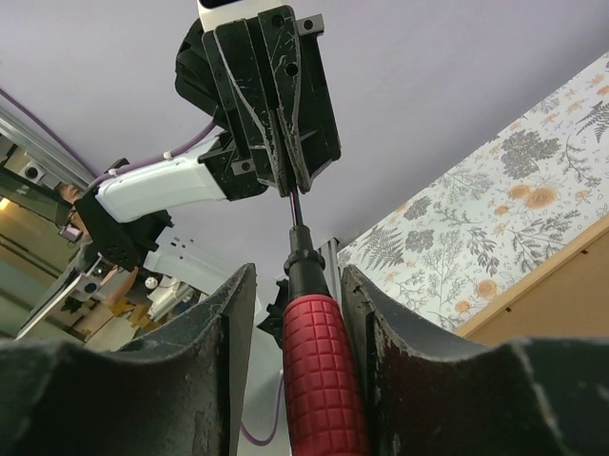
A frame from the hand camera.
The estimated depth of point (88, 48) from the camera is sixty-five centimetres.
The distance between the lens and point (46, 261) is four hundred sixty-six centimetres.
Of point (71, 268) and point (444, 269), the shallower in depth is point (444, 269).
Point (136, 180) lies at roughly forty-three centimetres from the camera.
From the look of it, point (209, 364) is seven centimetres from the camera.
Relative to the camera, point (51, 107) sits at a depth of seventy-one centimetres.
Point (444, 269) and point (136, 180) sit about forty-five centimetres from each other.
